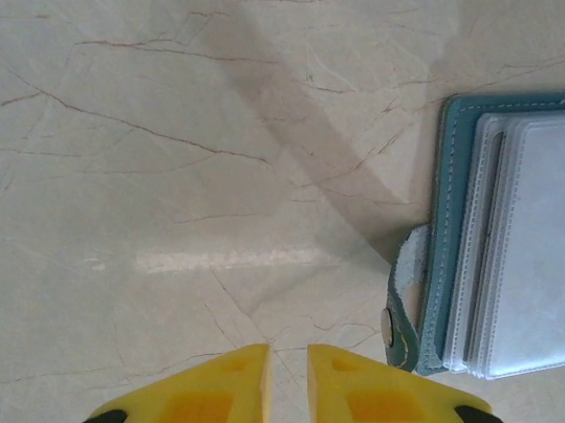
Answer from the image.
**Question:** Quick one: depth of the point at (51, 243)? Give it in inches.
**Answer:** The point at (51, 243) sits 4.5 inches from the camera.

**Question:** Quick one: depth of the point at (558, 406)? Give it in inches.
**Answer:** The point at (558, 406) sits 7.4 inches from the camera.

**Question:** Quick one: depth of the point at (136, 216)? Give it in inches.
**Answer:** The point at (136, 216) sits 4.6 inches from the camera.

